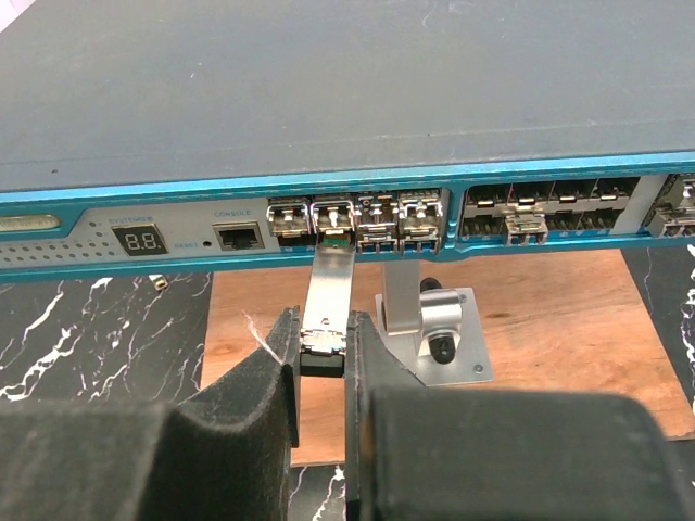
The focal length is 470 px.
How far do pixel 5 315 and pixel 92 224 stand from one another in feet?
1.45

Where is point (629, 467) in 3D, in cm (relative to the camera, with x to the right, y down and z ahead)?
(1.9, 1.4, 3.0)

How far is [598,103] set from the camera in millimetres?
164

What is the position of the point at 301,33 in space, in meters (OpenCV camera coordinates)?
(-0.021, -0.105, 0.218)

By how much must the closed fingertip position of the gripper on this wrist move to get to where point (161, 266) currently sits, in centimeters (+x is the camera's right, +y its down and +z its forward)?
(-6.4, -1.7, 3.0)

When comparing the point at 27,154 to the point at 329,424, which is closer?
the point at 27,154

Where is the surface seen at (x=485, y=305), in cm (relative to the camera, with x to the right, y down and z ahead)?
(13.9, 4.5, 47.1)

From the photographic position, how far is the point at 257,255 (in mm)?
177

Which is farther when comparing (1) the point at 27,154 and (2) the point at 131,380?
(2) the point at 131,380

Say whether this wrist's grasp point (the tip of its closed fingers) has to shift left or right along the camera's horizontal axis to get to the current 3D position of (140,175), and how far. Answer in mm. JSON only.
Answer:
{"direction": "left", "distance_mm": 62}

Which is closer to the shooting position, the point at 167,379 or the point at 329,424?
the point at 329,424

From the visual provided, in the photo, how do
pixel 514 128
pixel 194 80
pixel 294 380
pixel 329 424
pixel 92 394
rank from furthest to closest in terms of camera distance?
pixel 92 394 > pixel 329 424 > pixel 194 80 > pixel 514 128 > pixel 294 380

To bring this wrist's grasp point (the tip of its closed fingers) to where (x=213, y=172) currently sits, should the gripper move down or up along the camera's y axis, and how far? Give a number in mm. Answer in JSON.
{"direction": "up", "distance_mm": 48}

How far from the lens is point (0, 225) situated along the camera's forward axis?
158 mm

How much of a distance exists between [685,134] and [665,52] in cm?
5.7

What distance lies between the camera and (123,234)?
0.546 ft

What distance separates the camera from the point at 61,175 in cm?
15.8

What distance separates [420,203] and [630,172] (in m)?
0.07

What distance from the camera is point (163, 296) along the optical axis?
505 mm

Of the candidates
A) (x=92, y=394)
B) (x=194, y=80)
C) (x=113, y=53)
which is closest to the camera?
(x=194, y=80)

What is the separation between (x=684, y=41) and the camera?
19.0cm

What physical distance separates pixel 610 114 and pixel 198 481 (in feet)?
0.56

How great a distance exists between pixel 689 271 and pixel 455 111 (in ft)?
1.54

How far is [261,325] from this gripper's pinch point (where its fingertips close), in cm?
33.3

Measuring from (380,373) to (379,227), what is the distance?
7.3 centimetres

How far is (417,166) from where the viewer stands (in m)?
0.15

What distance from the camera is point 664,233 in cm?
16.2
